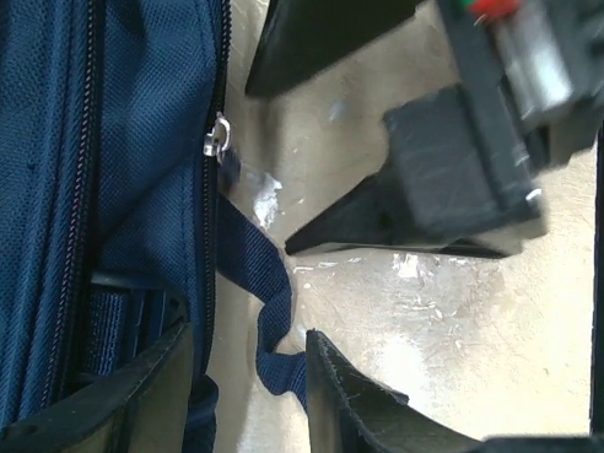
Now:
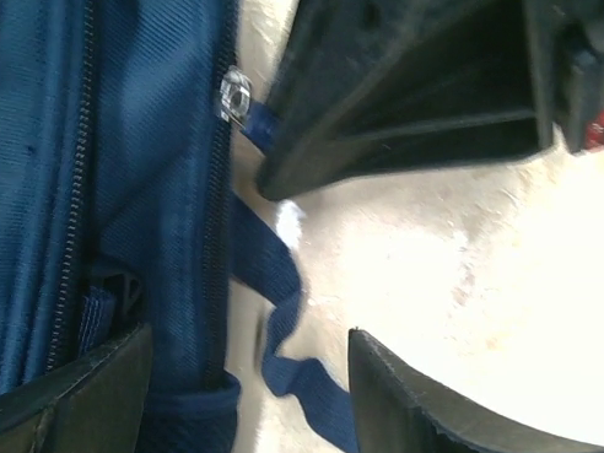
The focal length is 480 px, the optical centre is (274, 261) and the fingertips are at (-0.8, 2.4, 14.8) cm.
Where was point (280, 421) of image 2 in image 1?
[263, 423]
